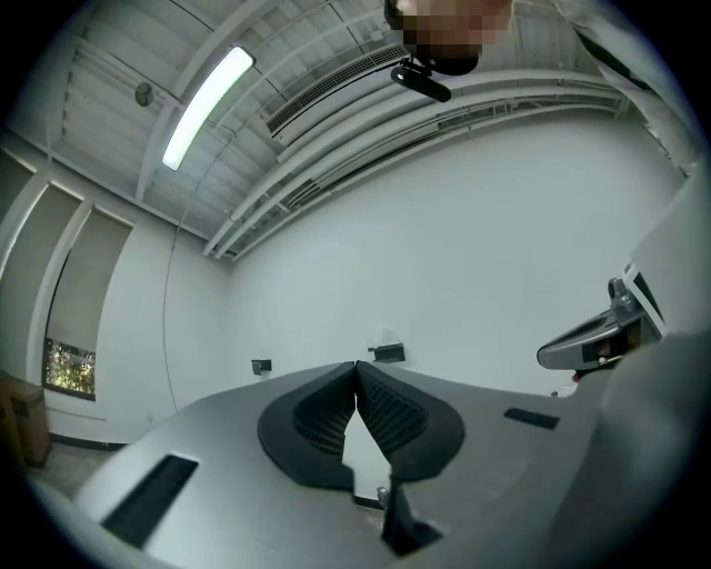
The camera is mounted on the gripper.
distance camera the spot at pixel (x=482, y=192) 0.853 m
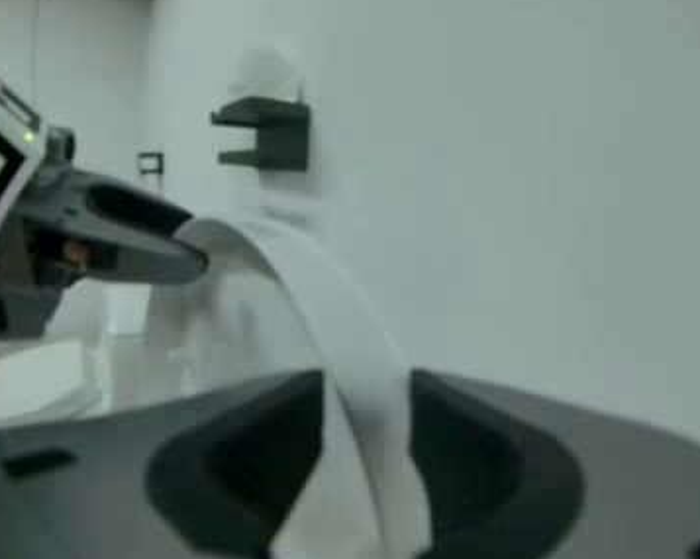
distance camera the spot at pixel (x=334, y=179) 0.369 m
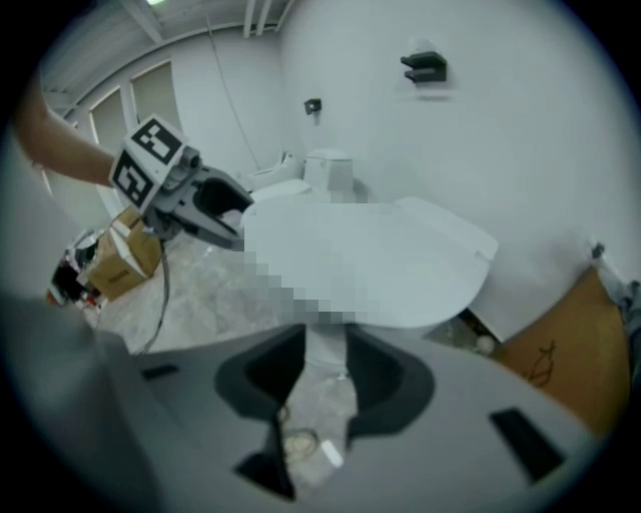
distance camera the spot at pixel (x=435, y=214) 0.466 m
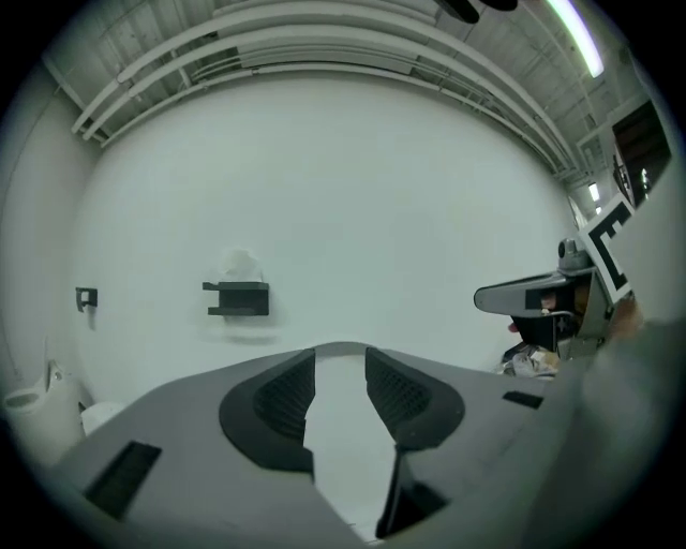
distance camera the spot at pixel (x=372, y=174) 0.563 m
